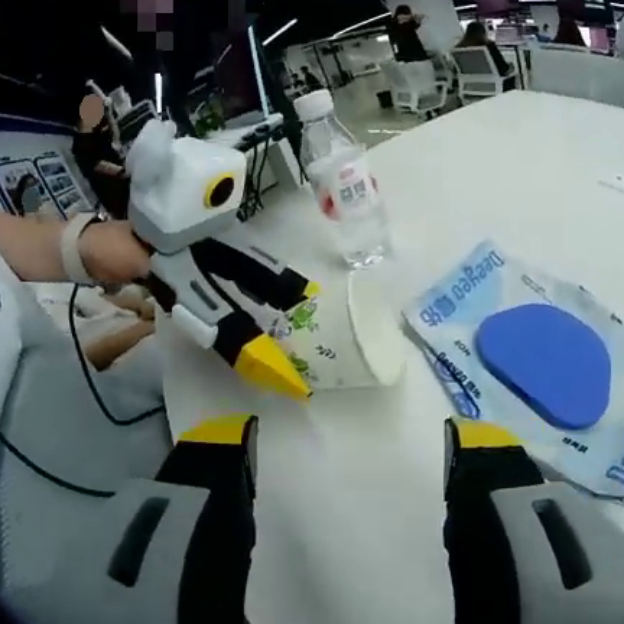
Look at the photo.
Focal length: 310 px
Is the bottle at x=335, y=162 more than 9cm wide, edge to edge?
no
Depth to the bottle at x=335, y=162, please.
23.8cm
